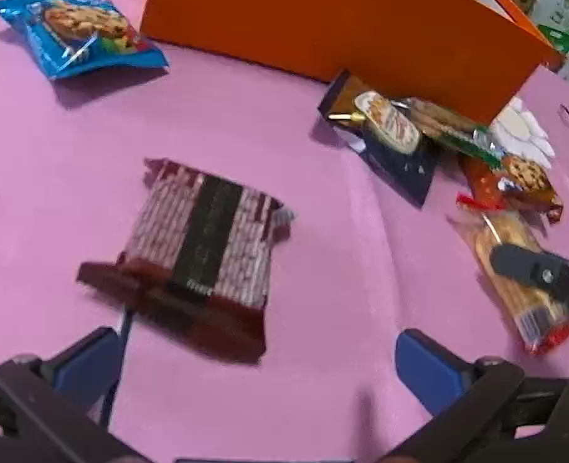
How far is the spot at (271,319) from where the picture was taken (inches)? A rough figure will do.
8 inches
i need the depth for the spot at (365,235)
In inches, please. A rough figure will do.
10 inches
What's the additional depth of the spot at (258,346) compared with the spot at (121,406) (inches)? A rough figure will do.
1 inch
What is the direct line distance between the spot at (78,415) and the spot at (494,371) (inches)? A rough figure will do.
3 inches
Tell me the distance from the camera to the spot at (494,371). In inches, please. A rough figure will do.
4 inches
For this photo, is the spot at (47,145) or the spot at (78,415) closer to the camera?
the spot at (78,415)
Work out how far the spot at (365,235) is from the spot at (258,346). In inches, please. A rough figure will do.
4 inches
